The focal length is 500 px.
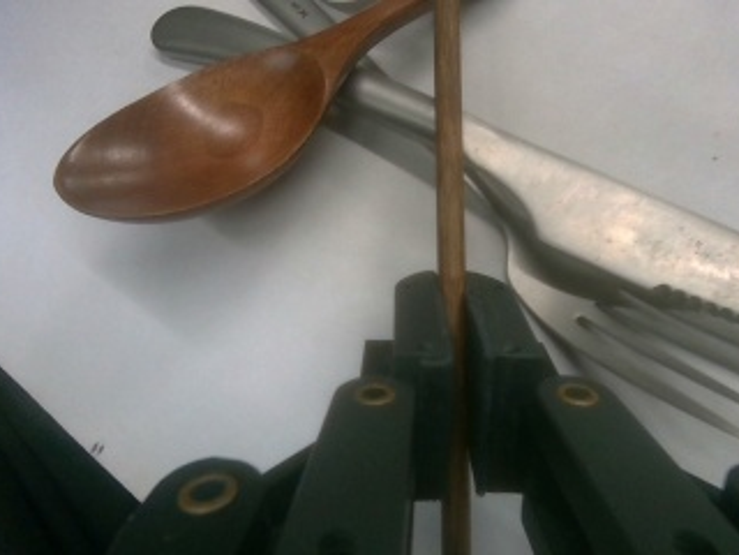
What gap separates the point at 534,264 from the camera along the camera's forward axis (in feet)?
0.38

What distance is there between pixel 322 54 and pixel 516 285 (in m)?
0.07

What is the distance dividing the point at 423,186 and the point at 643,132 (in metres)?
0.06

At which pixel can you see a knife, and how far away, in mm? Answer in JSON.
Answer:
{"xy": [657, 246], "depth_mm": 101}

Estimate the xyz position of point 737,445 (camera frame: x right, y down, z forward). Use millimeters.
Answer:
(78, 35, 100)

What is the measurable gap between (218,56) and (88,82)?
4.5cm

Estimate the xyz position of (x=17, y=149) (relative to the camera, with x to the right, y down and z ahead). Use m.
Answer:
(-0.107, -0.039, 0.159)

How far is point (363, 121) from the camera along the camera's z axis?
14.0cm

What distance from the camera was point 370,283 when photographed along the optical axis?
0.13 metres

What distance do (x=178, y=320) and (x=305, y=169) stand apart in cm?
5.2

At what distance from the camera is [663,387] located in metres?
0.11

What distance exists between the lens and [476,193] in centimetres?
12.6

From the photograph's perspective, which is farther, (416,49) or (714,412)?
(416,49)

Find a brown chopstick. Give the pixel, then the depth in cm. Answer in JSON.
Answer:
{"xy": [446, 139], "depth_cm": 10.9}

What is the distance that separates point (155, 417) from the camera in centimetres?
12.2

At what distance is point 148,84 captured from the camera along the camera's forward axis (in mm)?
160

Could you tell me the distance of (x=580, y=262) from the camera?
0.348 feet

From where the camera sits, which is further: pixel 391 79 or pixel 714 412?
pixel 391 79

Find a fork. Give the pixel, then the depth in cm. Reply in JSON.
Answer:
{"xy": [657, 341], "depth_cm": 10.7}
